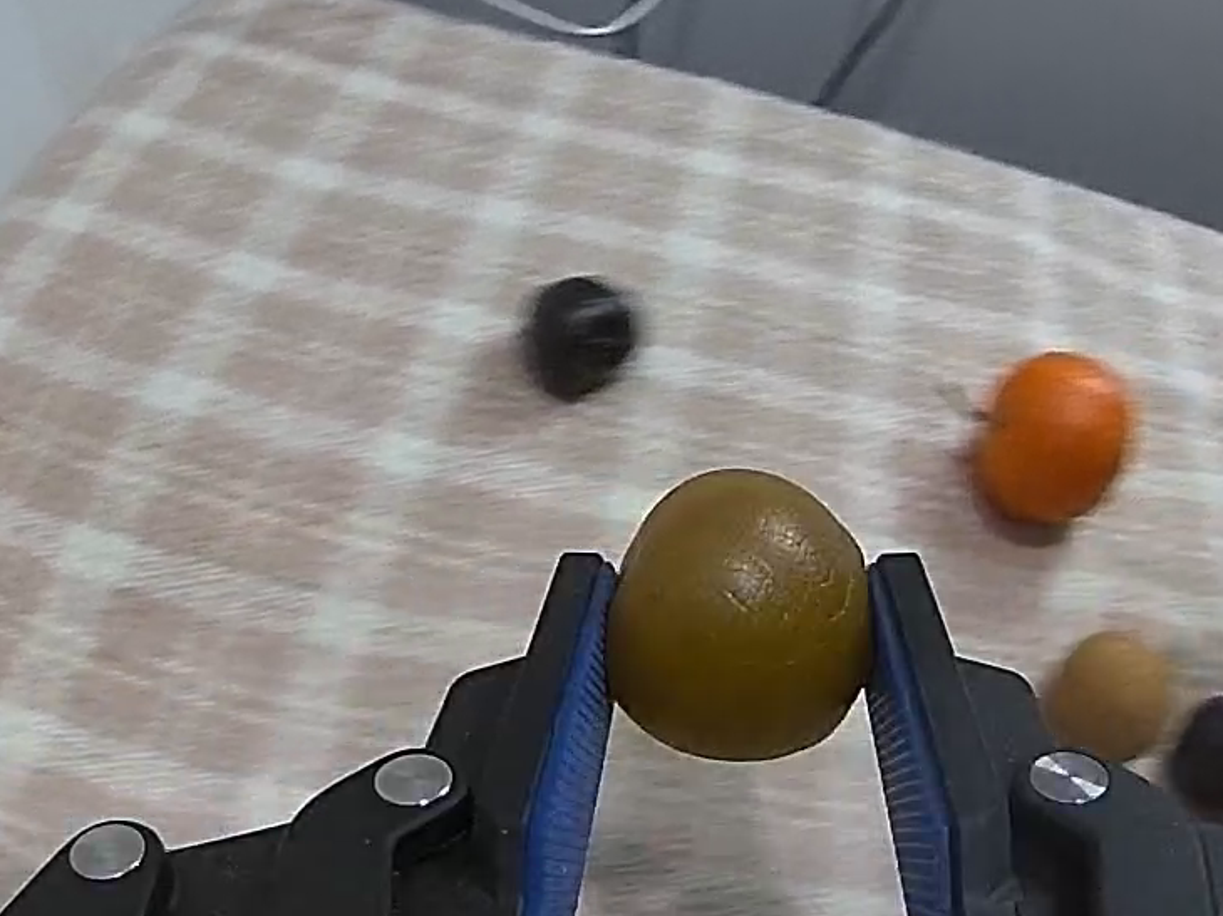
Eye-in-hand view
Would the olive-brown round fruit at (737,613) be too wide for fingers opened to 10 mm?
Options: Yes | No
Yes
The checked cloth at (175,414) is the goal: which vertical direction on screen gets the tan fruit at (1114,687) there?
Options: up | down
up
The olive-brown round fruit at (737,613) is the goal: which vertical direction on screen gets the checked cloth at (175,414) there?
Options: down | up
down
